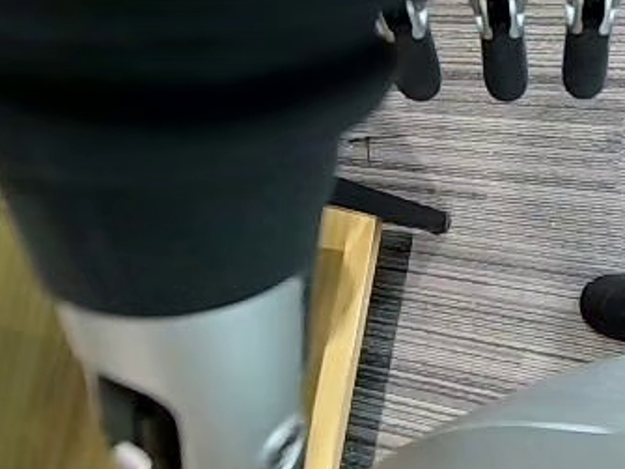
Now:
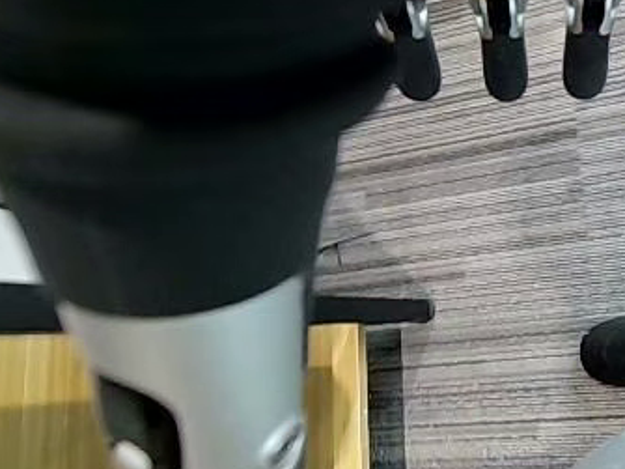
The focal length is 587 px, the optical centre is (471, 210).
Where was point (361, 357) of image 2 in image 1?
[373, 249]
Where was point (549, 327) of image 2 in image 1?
[556, 267]
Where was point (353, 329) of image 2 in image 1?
[371, 222]
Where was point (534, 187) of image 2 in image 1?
[574, 128]
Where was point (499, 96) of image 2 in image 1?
on the gripper
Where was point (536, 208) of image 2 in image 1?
[570, 149]
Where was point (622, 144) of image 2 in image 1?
out of view
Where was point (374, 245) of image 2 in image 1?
[404, 148]
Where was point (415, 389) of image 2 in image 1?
[415, 293]
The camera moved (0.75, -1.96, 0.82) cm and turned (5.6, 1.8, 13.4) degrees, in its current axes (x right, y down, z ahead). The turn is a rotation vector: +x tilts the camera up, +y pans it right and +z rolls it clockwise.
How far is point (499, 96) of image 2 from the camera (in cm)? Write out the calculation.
Same point in image 1: it moves with the camera, so can't triangulate
Depth ~ 18.9 cm
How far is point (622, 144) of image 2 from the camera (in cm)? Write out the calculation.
Same point in image 1: out of view, so can't triangulate
Depth ~ 61.0 cm
